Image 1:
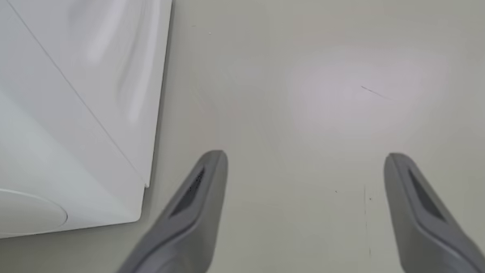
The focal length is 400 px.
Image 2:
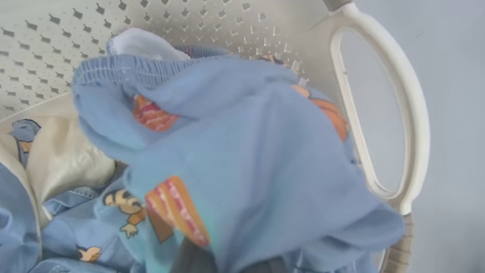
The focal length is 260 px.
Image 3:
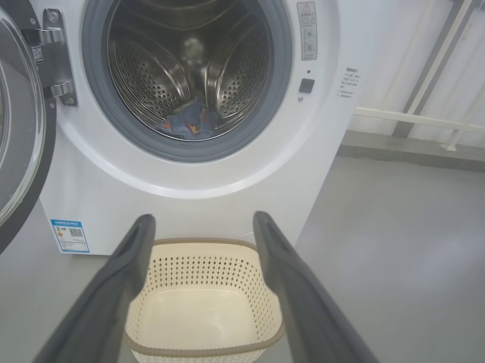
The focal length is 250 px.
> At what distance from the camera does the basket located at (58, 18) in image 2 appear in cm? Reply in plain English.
About 12.2 cm.
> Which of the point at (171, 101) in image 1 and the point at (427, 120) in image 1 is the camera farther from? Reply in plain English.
The point at (171, 101) in image 1, by depth.
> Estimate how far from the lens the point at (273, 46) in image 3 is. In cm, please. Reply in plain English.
I'd say 37.7 cm.
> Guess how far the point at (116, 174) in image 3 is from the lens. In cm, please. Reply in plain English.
43.9 cm or so.
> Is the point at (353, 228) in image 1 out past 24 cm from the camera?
Yes.
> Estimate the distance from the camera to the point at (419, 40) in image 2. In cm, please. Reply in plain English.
About 31.3 cm.
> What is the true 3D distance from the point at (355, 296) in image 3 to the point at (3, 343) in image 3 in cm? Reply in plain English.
74.8 cm
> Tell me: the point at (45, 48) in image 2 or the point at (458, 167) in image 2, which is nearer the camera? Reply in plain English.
The point at (45, 48) in image 2 is the nearer one.
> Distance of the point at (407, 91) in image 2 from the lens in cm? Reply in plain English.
It's roughly 10.2 cm from the lens.
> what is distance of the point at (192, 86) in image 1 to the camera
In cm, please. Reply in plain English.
52.8 cm from the camera.
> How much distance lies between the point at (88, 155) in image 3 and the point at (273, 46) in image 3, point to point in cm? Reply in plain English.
~36.0 cm
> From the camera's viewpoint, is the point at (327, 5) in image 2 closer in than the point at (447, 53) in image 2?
Yes.
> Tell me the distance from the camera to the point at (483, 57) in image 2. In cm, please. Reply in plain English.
34.8 cm.
